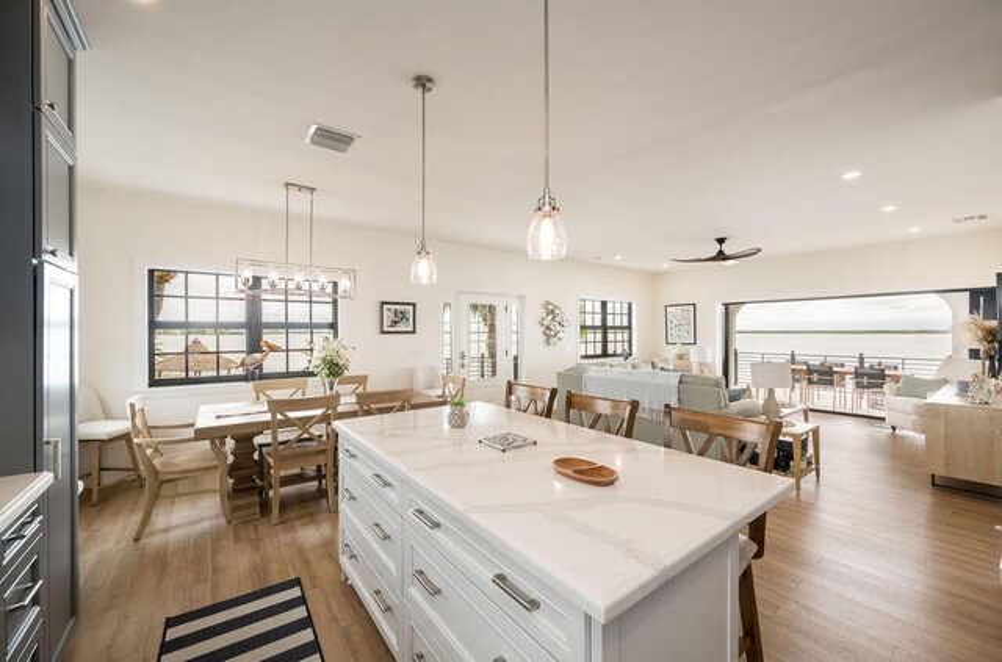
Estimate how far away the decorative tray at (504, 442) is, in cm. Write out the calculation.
Edges: (478, 440), (536, 443)
True size ~ 26.3 cm
Apparent size = sqrt((536 - 478)**2 + (443 - 440)**2) = 58 px
Focal length ~ 410 px
Distance from the camera = focal length * true size / apparent size = 410 * 26.3 / 58 = 185.9 cm
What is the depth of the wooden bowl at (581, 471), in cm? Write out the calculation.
Edges: (552, 462), (618, 479)
True size ~ 24.3 cm
Apparent size = sqrt((618 - 552)**2 + (479 - 462)**2) = 68 px
Distance from the camera = focal length * true size / apparent size = 410 * 24.3 / 68 = 146.5 cm
